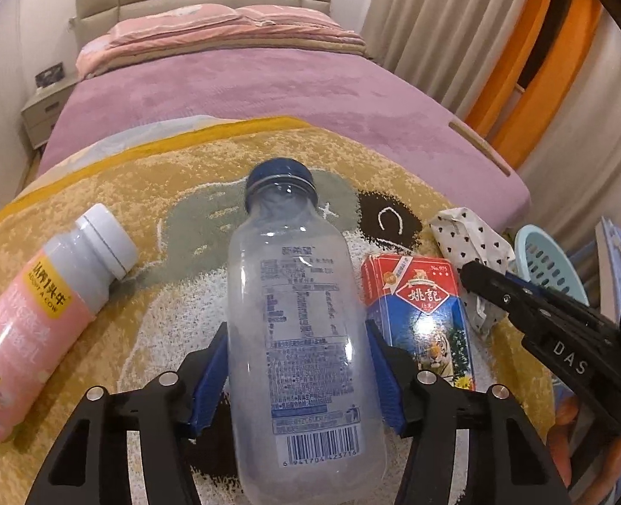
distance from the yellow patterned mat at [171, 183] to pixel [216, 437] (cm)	15.7
